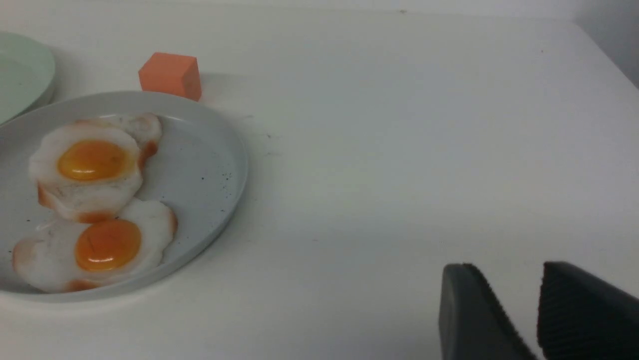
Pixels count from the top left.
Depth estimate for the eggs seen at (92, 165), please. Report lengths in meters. 0.302 m.
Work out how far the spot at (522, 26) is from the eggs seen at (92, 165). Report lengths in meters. 0.510 m.
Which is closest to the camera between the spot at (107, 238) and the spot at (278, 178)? The spot at (107, 238).
